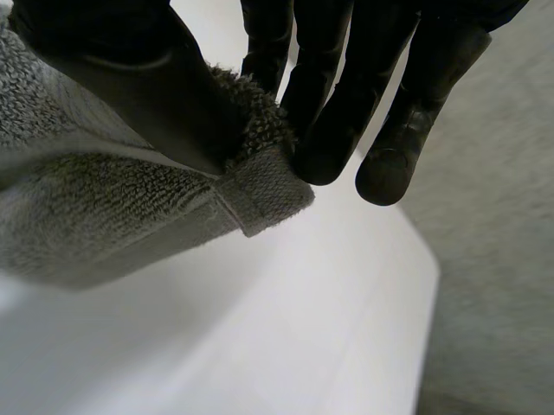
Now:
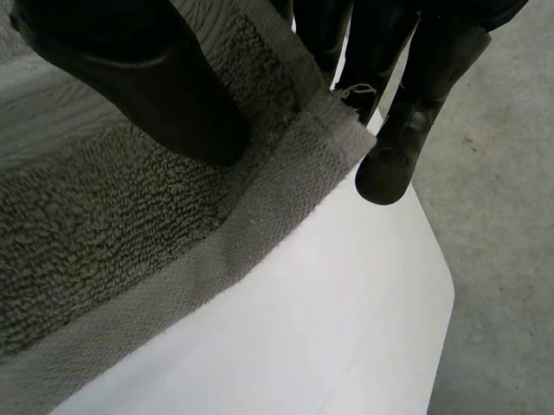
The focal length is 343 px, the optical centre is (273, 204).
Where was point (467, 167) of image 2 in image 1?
[423, 166]
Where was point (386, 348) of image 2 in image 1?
[378, 323]
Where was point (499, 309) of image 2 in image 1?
[477, 275]
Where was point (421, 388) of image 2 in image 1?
[414, 348]
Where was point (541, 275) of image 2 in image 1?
[501, 240]
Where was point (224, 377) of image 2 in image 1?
[264, 354]
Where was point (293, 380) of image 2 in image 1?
[309, 352]
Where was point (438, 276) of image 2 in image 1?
[419, 259]
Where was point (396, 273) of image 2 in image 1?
[379, 265]
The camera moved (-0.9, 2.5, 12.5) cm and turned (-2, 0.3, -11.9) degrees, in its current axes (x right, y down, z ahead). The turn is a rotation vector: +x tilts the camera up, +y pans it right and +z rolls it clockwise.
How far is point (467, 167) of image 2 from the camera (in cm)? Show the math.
Same point in image 1: (423, 166)
Lens distortion: small
Corrected for the turn = (423, 166) rotated by (2, -0.3, 11.9) degrees = (427, 186)
Disparity in x = 427 - 467 = -40 px
Pixels from centre = 427 - 273 = 154 px
Depth = (focal length × move right - pixels from centre × move ahead) / disparity = (343 × (-0.9) - 154 × 12.5) / (-40) = (-308.7 - 1925) / (-40) = -2233.7 / (-40) = 55.8 cm
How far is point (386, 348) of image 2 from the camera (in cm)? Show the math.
Same point in image 1: (378, 323)
Lens distortion: small
Corrected for the turn = (378, 323) rotated by (2, -0.3, 11.9) degrees = (350, 328)
Disparity in x = 350 - 386 = -36 px
Pixels from centre = 350 - 273 = 77 px
Depth = (focal length × move right - pixels from centre × move ahead) / disparity = (343 × (-0.9) - 77 × 12.5) / (-36) = (-308.7 - 962.5) / (-36) = -1271.2 / (-36) = 35.3 cm
